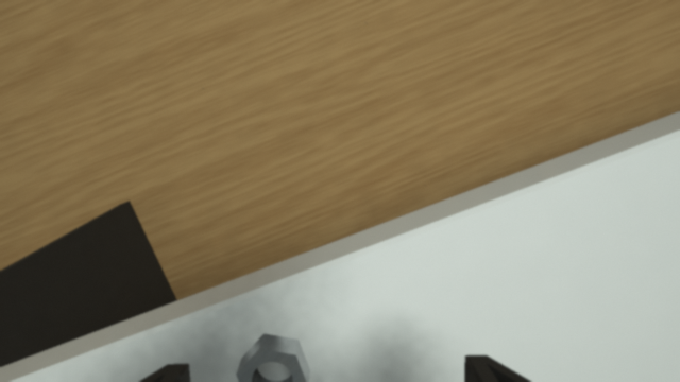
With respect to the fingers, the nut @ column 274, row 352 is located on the left.
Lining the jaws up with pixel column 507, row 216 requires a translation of 0.071 m right and 0.020 m up.
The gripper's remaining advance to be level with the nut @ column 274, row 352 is 0.072 m.
